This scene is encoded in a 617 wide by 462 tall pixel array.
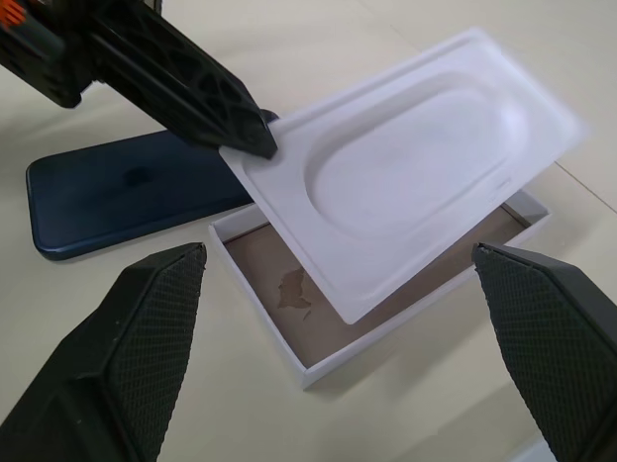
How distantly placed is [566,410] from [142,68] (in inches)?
5.92

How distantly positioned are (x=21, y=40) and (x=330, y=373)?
0.541 ft

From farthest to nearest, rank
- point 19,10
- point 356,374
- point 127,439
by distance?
point 356,374 → point 19,10 → point 127,439

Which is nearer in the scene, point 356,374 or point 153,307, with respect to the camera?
point 153,307

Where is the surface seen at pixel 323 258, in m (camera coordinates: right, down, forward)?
(0.006, 0.011, 0.158)

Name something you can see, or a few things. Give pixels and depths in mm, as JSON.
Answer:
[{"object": "box", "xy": [389, 319], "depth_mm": 173}]

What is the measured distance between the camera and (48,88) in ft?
0.447

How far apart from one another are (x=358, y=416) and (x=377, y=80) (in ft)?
0.490

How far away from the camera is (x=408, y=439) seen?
156 mm

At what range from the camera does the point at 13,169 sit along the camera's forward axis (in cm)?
23.8

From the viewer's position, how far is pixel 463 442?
6.15 inches

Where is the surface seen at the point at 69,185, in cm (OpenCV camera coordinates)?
(-13.8, -2.6, 22.3)

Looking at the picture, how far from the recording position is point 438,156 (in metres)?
0.181

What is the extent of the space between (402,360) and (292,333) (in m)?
0.050

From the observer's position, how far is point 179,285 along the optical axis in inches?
3.25

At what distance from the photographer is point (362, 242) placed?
0.526 feet

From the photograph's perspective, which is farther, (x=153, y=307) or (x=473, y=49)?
(x=473, y=49)

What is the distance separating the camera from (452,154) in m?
0.182
